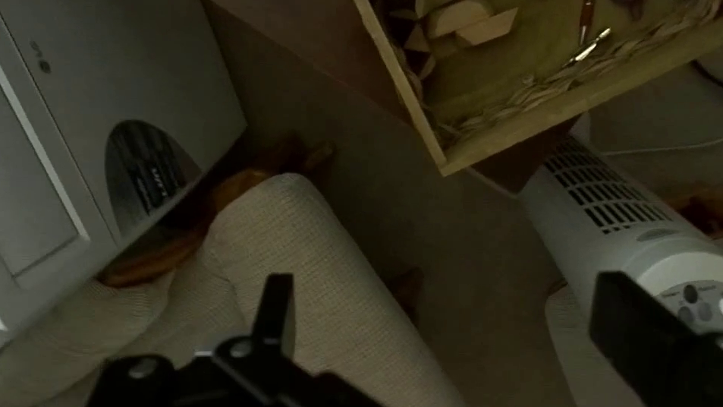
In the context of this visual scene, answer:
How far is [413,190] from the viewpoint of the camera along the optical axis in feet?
4.324

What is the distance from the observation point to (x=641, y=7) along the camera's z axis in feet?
1.964

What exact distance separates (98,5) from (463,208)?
872 mm

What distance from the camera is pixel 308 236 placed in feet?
2.775

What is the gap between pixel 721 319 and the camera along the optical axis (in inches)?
20.86

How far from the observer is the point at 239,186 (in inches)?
36.61

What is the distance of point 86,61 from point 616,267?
657 mm

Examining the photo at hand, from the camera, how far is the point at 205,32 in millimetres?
1151

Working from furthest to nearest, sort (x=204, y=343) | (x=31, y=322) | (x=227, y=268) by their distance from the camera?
(x=204, y=343) > (x=227, y=268) > (x=31, y=322)

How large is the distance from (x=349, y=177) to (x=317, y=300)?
51.2cm

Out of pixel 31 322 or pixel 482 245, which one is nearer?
pixel 31 322

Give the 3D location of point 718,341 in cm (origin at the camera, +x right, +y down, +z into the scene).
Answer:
(7.5, 2.9, 12.0)

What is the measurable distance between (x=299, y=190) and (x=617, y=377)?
2.647ft

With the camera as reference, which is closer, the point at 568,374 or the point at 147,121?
the point at 147,121

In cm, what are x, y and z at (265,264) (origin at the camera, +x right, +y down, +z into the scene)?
(-15.1, 9.6, 86.1)

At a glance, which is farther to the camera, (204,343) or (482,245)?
(482,245)

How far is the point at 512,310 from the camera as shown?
141.3 centimetres

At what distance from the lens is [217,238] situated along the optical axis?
0.875 meters

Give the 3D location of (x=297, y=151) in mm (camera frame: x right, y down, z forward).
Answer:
(-151, -121, 1296)

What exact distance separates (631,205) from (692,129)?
2.238 ft

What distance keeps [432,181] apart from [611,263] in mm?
712

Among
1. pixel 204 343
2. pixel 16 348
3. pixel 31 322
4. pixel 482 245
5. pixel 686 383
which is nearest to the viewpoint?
pixel 686 383

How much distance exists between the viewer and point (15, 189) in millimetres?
529
